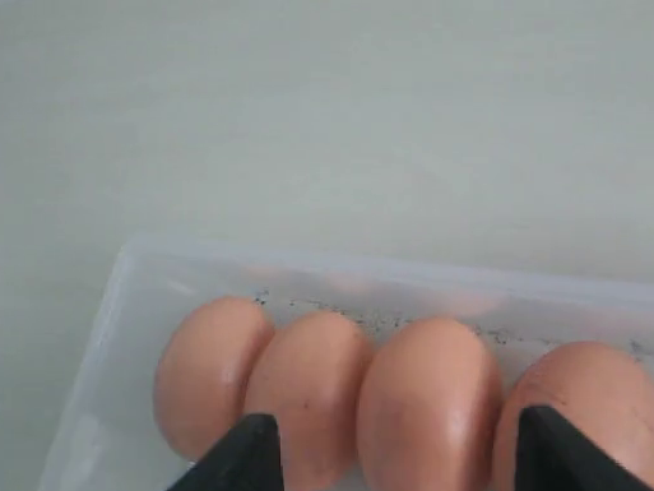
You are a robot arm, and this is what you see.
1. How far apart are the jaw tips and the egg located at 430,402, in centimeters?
4.5 centimeters.
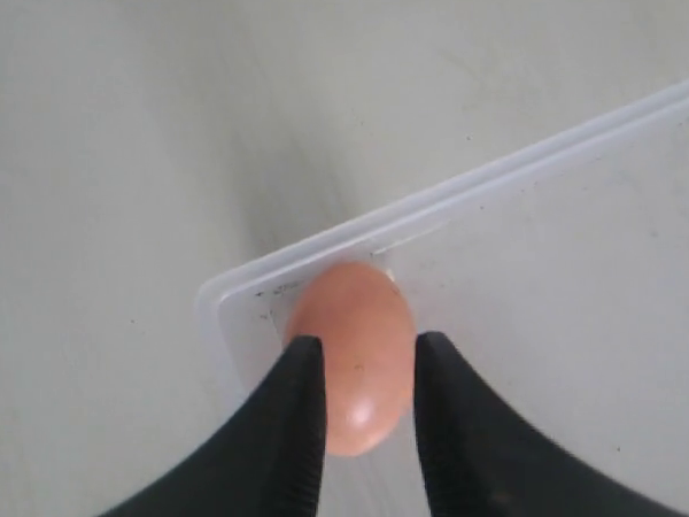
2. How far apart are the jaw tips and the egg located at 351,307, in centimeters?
4.5 centimeters.
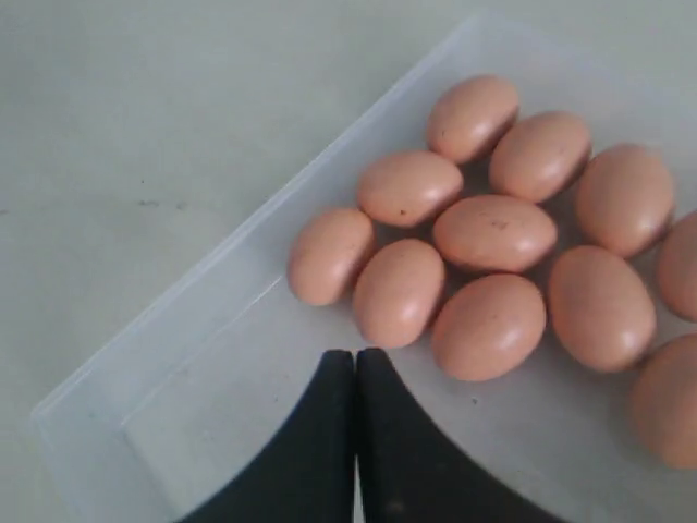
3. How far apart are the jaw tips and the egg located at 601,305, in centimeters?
15.0 centimeters.
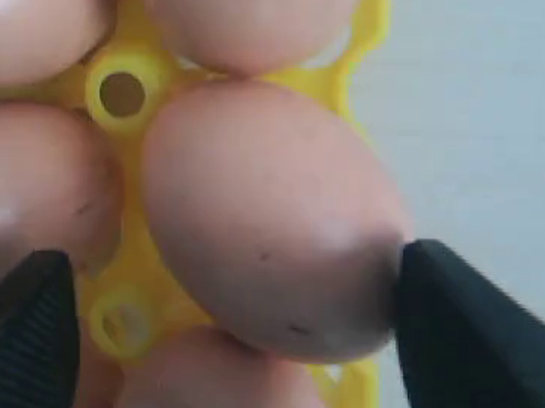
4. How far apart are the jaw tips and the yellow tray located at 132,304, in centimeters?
3.9 centimeters.
